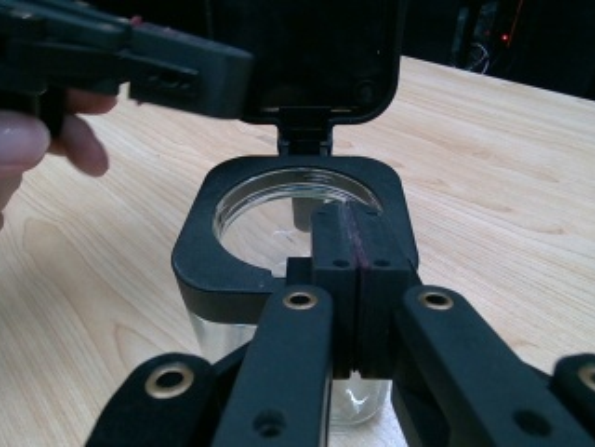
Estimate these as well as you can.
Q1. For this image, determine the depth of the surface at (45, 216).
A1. 10.9 inches.

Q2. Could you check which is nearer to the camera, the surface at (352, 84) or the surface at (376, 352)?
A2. The surface at (376, 352).

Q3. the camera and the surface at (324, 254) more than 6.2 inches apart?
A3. No.

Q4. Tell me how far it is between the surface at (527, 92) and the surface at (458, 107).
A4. 3.6 inches.

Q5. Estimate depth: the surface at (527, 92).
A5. 16.4 inches.

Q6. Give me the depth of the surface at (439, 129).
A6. 14.0 inches.

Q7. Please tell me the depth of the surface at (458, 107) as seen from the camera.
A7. 15.5 inches.

